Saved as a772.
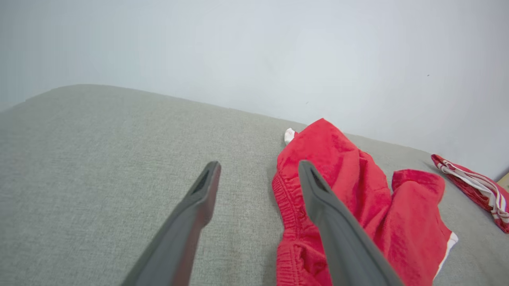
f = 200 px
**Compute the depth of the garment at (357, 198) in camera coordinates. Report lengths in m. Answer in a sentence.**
The depth of the garment at (357, 198) is 0.218 m.

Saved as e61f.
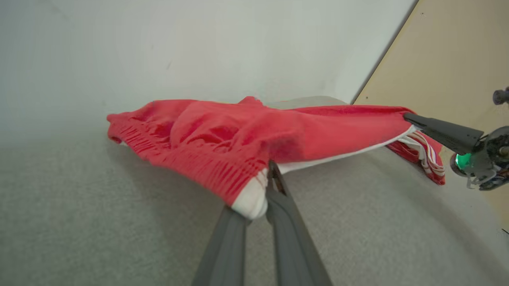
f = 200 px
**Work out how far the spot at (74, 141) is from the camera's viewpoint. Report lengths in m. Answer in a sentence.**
From where the picture was taken, the spot at (74, 141) is about 0.195 m away.

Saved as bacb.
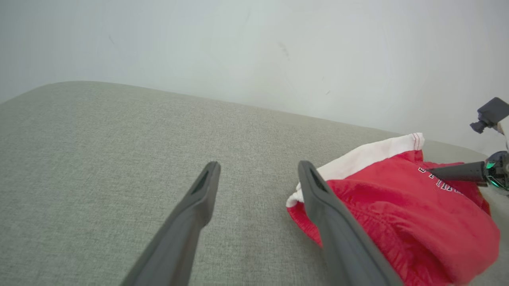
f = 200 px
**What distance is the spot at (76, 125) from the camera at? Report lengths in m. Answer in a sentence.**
The spot at (76, 125) is at a depth of 0.233 m.

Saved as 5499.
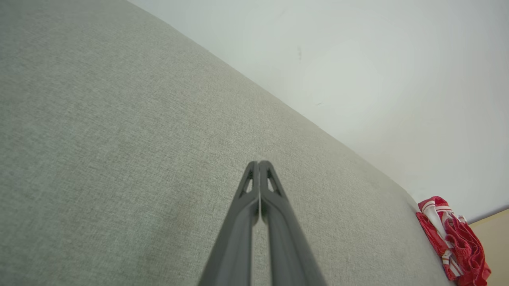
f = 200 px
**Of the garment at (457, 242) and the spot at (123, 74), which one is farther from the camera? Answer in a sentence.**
Comparing the garment at (457, 242) and the spot at (123, 74), the more distant object is the garment at (457, 242).

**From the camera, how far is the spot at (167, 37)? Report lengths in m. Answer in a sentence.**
From the lens, the spot at (167, 37) is about 0.315 m away.

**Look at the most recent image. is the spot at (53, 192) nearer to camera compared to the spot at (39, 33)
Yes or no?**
Yes.

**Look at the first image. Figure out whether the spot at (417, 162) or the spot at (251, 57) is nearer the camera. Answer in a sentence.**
In the depth comparison of the spot at (251, 57) and the spot at (417, 162), the closer one is the spot at (417, 162).

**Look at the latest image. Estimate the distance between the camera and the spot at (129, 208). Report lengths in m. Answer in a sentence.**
The distance from the camera to the spot at (129, 208) comes out to 0.132 m.

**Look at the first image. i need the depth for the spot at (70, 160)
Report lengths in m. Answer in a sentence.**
The spot at (70, 160) has a depth from the camera of 0.208 m.

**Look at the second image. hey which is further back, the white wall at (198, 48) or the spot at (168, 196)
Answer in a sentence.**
For the white wall at (198, 48) versus the spot at (168, 196), the deeper object is the white wall at (198, 48).

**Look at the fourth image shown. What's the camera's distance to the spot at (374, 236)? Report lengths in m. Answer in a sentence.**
The spot at (374, 236) lies at roughly 0.274 m from the camera.

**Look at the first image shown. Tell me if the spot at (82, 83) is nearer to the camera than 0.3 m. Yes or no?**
No.

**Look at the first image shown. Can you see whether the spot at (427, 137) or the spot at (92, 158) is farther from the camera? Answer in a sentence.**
As for the spot at (427, 137) and the spot at (92, 158), the farther away is the spot at (427, 137).

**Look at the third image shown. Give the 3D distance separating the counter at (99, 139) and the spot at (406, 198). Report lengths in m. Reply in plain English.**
Straight-line distance, the counter at (99, 139) to the spot at (406, 198): 0.314 m.

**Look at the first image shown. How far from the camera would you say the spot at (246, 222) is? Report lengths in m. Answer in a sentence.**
The distance from the camera to the spot at (246, 222) comes out to 0.196 m.

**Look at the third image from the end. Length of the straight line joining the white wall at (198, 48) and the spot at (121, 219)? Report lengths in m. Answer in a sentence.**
The vector from the white wall at (198, 48) to the spot at (121, 219) has a length of 0.344 m.

